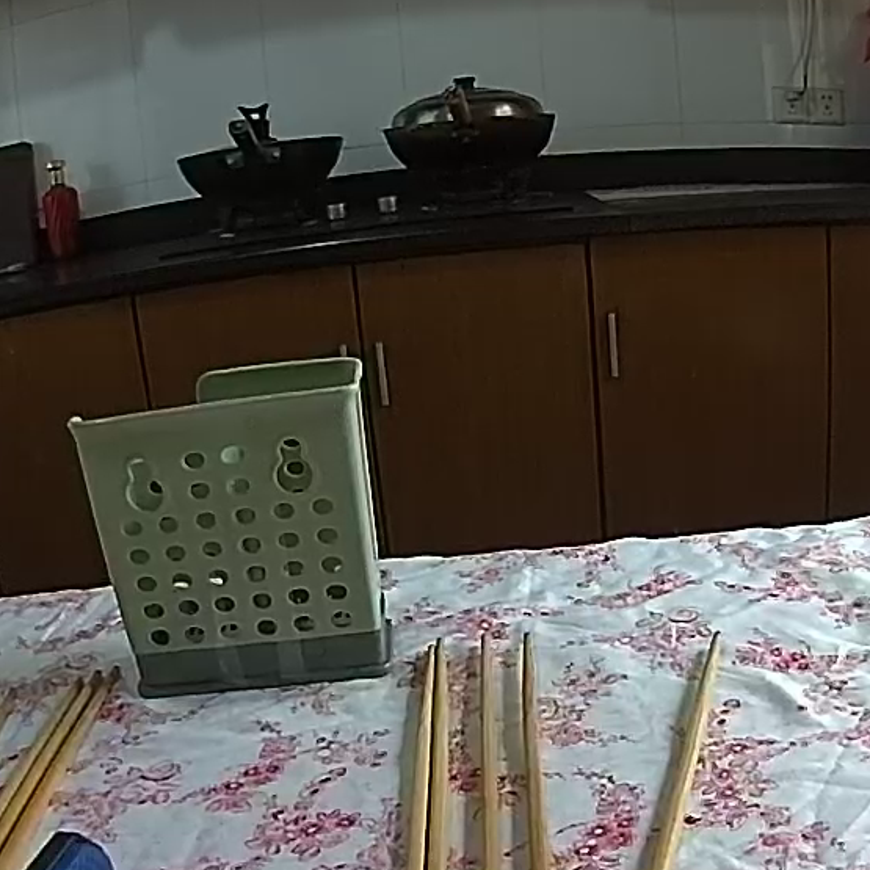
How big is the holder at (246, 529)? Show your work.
Real span ≈ 15.7 cm
Edge pixels: (212, 370), (247, 688)
Apparent span = √((247 − 212)² + (688 − 370)²) = 320 px
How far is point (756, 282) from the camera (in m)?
1.55
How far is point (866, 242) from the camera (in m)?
1.53
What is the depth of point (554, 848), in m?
0.34
